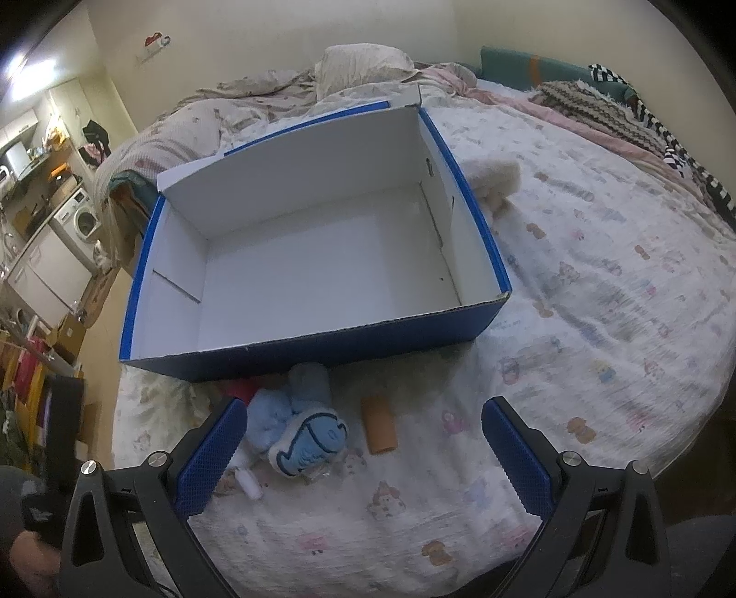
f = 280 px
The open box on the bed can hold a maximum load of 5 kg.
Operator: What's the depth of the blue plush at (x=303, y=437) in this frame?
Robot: Approximately 187 mm
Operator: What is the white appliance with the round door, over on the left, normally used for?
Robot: Washing clothes
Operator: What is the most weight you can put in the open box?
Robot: 5 kg
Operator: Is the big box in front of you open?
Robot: Yes, it's open.
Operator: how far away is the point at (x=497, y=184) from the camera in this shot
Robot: Approximately 297 mm
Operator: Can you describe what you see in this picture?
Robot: An open, empty box with a white inside and blue edges sits on a bed with a patterned white sheet, with a light blue soft toy and a small orange-brown object in front of it and a room with a washing machine off to the left.
